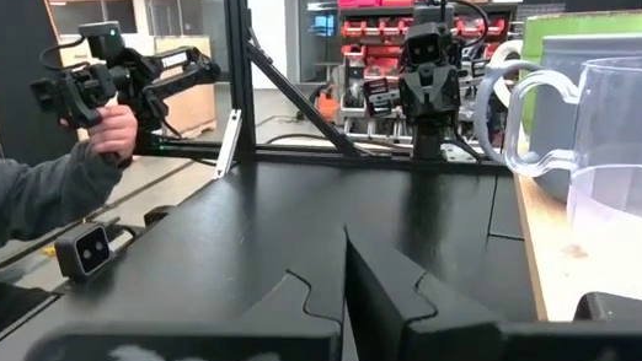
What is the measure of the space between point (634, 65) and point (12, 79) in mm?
2739

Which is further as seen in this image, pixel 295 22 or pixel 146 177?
pixel 295 22

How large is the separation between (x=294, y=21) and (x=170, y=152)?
13.757ft

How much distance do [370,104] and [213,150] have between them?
1.197ft

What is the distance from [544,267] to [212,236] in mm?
401

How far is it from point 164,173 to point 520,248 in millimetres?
2990

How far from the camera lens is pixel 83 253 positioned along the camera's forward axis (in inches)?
15.88

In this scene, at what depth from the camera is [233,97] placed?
75.6 cm

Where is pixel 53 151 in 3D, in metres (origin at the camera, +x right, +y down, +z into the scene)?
(-1.638, -0.177, 2.371)

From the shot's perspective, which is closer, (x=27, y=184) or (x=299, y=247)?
(x=299, y=247)

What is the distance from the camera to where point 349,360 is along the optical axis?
1.068ft

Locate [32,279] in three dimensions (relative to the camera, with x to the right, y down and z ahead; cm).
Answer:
(-61.5, 21.1, 82.9)

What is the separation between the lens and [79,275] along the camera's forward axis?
1.320ft

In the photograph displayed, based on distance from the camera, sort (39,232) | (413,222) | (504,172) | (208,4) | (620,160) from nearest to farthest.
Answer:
1. (620,160)
2. (413,222)
3. (504,172)
4. (39,232)
5. (208,4)

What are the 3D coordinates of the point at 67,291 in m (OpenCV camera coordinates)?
(-0.256, 0.112, 0.394)

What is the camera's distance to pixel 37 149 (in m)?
2.28

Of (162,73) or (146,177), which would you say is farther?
(146,177)

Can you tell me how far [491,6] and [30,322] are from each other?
2045 millimetres

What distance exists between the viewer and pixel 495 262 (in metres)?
0.44

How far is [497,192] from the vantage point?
0.62 metres

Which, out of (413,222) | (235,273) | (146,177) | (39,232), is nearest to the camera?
(235,273)

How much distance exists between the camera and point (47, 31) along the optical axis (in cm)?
229.5

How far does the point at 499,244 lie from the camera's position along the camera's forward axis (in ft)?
1.56
